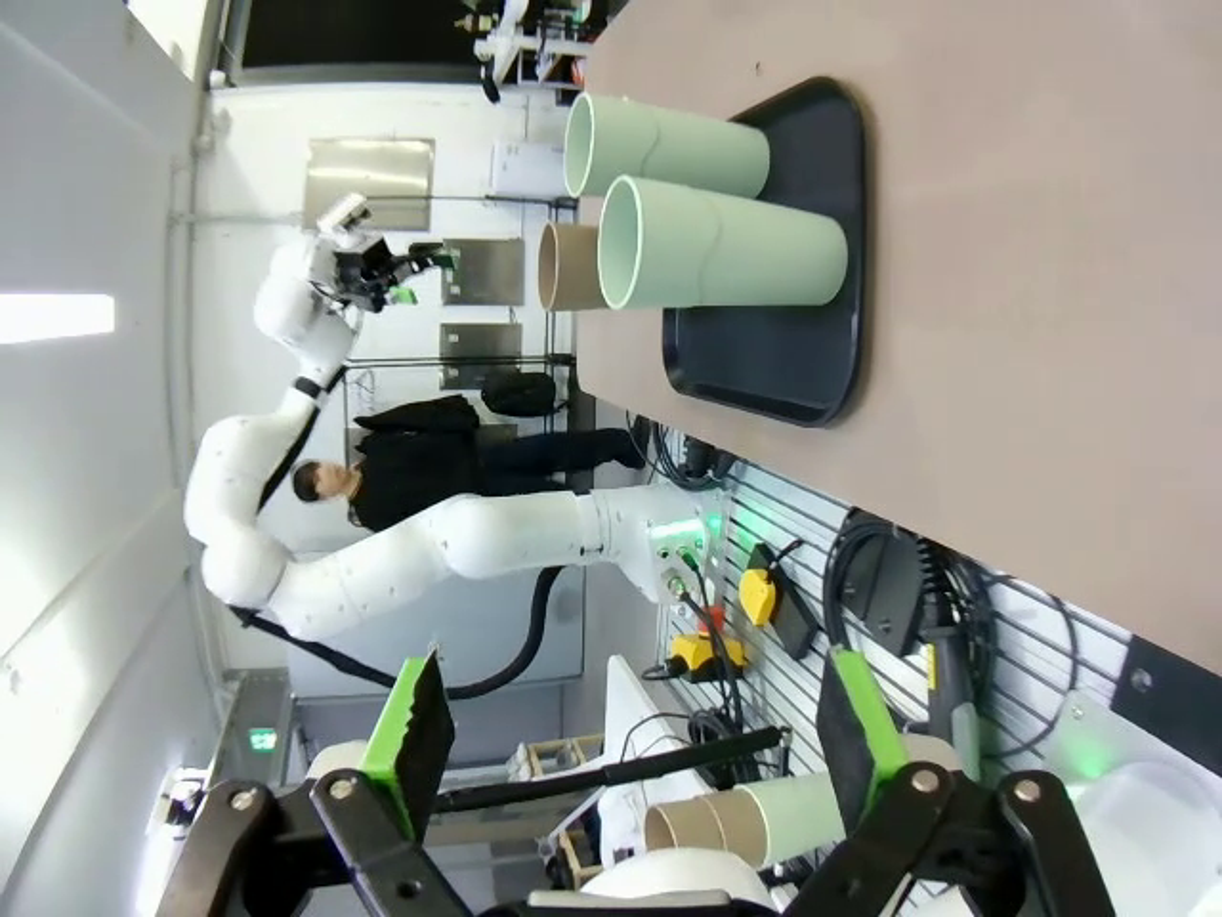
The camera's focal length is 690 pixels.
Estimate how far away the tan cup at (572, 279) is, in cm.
63.2
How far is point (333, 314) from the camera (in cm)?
101.4
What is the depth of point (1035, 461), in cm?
31.1
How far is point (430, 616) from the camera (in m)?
4.156
